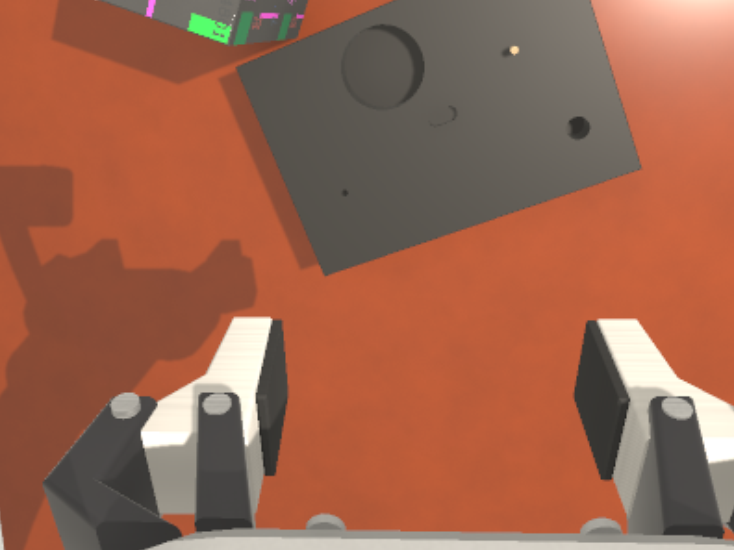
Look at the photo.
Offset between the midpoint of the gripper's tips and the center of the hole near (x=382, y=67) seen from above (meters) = 0.05
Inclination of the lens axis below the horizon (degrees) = 69
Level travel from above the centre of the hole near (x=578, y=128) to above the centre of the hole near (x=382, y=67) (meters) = 0.12
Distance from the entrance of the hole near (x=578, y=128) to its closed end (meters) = 0.02
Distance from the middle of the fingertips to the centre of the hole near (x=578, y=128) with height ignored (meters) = 0.08
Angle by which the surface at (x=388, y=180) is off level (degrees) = 0
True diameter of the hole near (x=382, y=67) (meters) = 0.05
